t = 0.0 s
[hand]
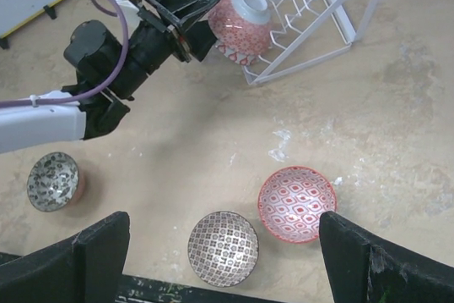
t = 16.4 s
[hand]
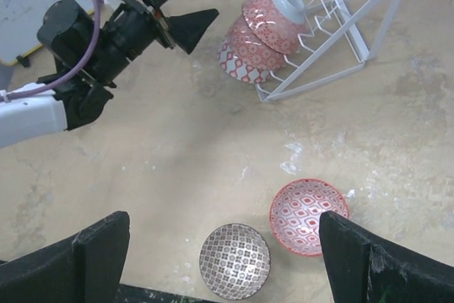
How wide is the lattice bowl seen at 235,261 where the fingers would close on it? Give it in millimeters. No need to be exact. Probably around 114 mm.
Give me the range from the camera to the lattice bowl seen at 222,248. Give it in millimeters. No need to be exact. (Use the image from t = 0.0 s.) Around 531 mm.
